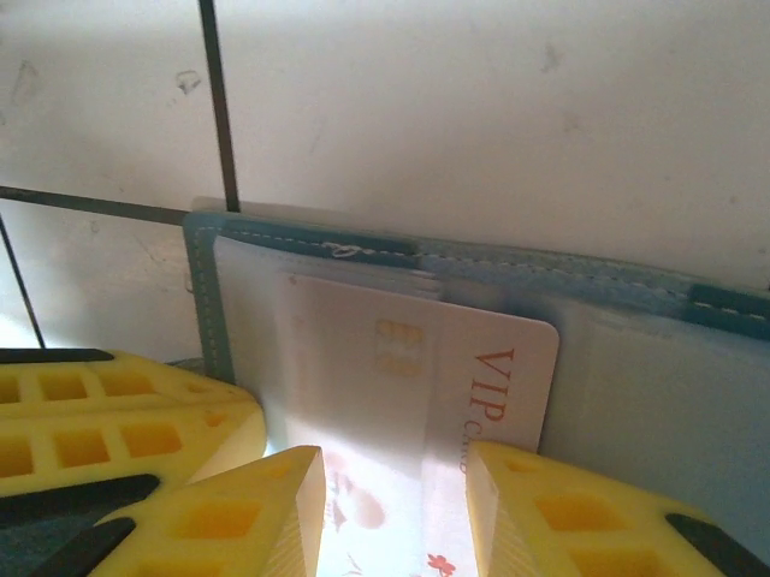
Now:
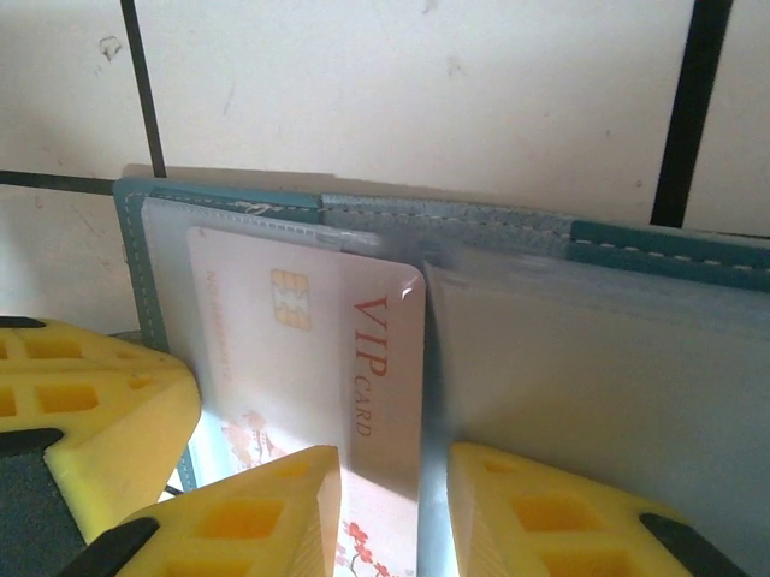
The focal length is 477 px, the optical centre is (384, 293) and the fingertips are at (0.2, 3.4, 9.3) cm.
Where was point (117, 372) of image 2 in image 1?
[192, 408]
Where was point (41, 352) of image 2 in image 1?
[116, 388]
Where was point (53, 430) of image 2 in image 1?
[149, 477]
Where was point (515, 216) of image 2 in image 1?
[627, 273]
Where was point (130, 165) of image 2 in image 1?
[200, 197]
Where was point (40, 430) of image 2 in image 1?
[137, 477]
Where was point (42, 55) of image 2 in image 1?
[111, 85]
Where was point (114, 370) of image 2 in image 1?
[189, 406]
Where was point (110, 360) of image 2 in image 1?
[182, 394]
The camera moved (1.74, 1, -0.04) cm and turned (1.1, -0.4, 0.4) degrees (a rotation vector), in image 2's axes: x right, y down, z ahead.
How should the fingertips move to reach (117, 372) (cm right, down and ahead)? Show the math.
Match in image 1: (192, 408)
Lens distortion: small
With the camera's turn undone = (192, 408) rotated by (-1.1, 0.4, -0.4) degrees = (196, 419)
Disparity in x = 196 - 117 = 79 px
Pixels from centre = 196 - 384 = -188 px
Depth = (focal length * move right - pixels from centre * move ahead) / disparity = (477 * 1.74 - (-188) * (-0.04)) / 79 = (829.98 - 7.52) / 79 = 822.46 / 79 = 10.4 cm
Right of the camera = (x - centre x) * depth / focal length = (117 - 384) * 10.4 / 477 = -5.8 cm
Down from the camera = (y - centre y) * depth / focal length = (372 - 293) * 10.4 / 477 = 1.7 cm
Offset = (right, down, depth) - fingertips = (-5.8, 1.7, 10.4) - (0.2, 3.4, 9.3) = (-6.0, -1.7, 1.1) cm
Is that point where the fingertips would close? no
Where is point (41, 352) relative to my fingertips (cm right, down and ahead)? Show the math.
Match in image 1: (116, 388)
Lens distortion: small
With the camera's turn undone = (116, 388) rotated by (-1.1, 0.4, -0.4) degrees = (120, 399)
Disparity in x = 120 - 41 = 79 px
Pixels from centre = 120 - 384 = -264 px
Depth = (focal length * move right - pixels from centre * move ahead) / disparity = (477 * 1.74 - (-264) * (-0.04)) / 79 = (829.98 - 10.56) / 79 = 819.42 / 79 = 10.4 cm
Right of the camera = (x - centre x) * depth / focal length = (41 - 384) * 10.4 / 477 = -7.5 cm
Down from the camera = (y - centre y) * depth / focal length = (352 - 293) * 10.4 / 477 = 1.3 cm
Offset = (right, down, depth) - fingertips = (-7.5, 1.3, 10.4) - (0.2, 3.4, 9.3) = (-7.7, -2.1, 1.1) cm
Is that point where the fingertips would close? no
